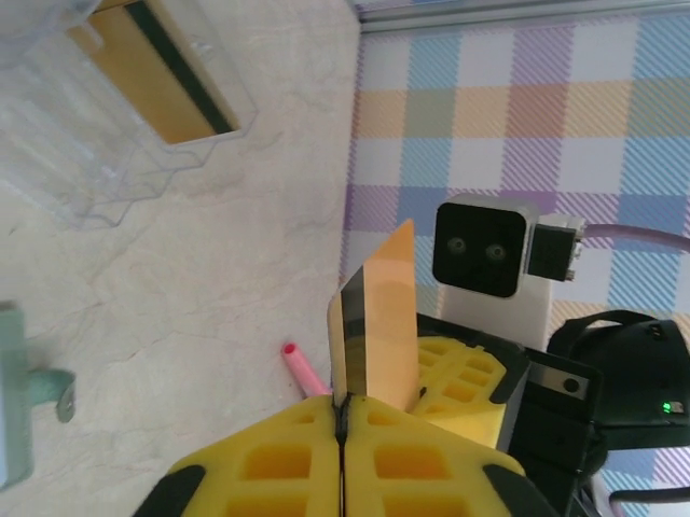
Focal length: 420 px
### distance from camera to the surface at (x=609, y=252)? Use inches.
approx. 26.1 in

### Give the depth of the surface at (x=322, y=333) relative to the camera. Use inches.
approx. 27.4 in

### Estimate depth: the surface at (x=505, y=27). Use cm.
approx. 70.8 cm

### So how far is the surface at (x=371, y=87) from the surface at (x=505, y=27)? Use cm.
approx. 24.6 cm

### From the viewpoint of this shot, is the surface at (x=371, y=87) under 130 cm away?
yep

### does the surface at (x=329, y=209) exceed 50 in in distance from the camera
nope

